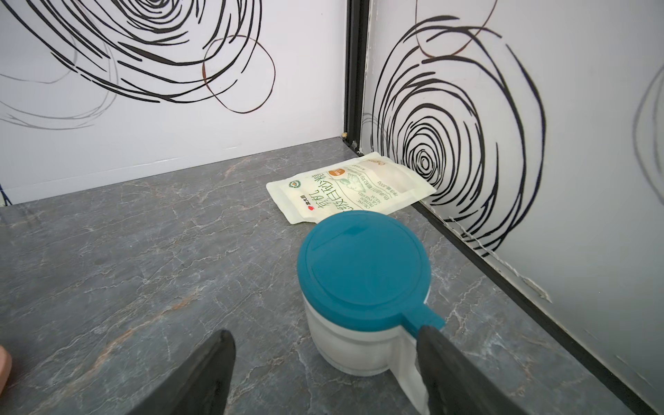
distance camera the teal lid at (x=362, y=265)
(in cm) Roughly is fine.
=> 14 centimetres.
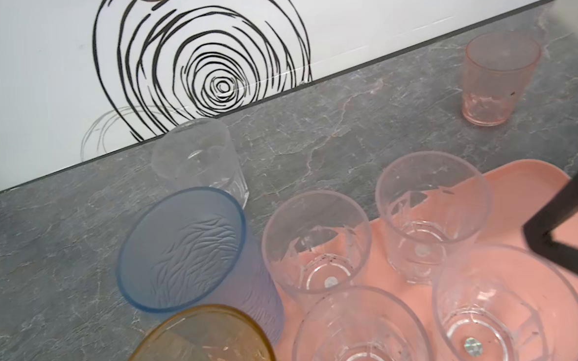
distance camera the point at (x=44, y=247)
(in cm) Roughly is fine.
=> 44 centimetres.
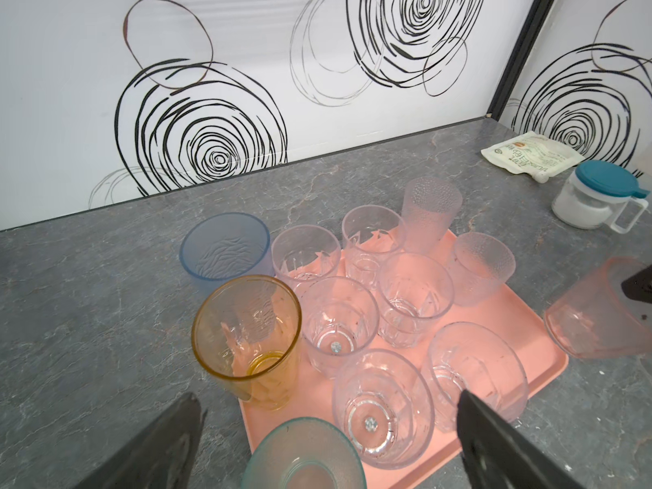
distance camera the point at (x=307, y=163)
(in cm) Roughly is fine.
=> 61 centimetres.
